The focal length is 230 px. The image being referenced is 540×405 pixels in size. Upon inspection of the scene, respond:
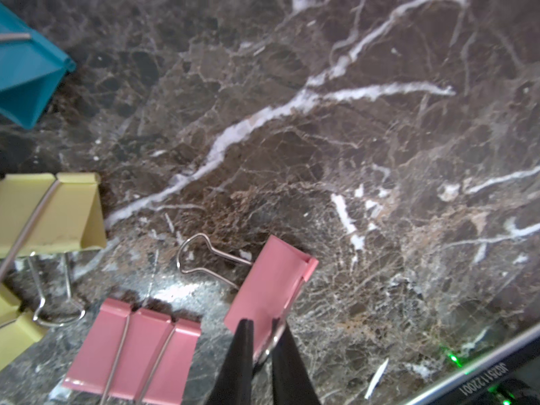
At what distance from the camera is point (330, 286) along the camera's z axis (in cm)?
14.5

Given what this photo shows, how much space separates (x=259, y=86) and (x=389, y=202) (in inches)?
3.95

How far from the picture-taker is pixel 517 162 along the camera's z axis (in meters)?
0.162

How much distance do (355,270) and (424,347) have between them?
0.304 ft

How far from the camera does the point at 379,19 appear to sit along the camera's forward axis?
120mm

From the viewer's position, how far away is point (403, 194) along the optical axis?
14.4 cm

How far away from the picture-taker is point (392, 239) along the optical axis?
5.87 inches

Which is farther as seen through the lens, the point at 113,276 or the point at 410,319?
the point at 410,319

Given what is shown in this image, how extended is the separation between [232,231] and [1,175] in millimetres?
103

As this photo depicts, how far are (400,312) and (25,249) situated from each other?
207 mm

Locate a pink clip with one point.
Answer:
(268,280)

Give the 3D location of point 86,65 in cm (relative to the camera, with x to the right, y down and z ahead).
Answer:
(-7.8, -5.4, 9.3)

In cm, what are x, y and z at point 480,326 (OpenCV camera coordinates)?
(16.7, 9.2, 18.7)

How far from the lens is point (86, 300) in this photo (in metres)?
0.110

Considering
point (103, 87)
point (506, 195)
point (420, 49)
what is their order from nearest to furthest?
point (103, 87)
point (420, 49)
point (506, 195)

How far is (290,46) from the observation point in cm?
11.1

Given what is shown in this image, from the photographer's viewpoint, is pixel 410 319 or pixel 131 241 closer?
pixel 131 241

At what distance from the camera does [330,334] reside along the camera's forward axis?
0.152 metres
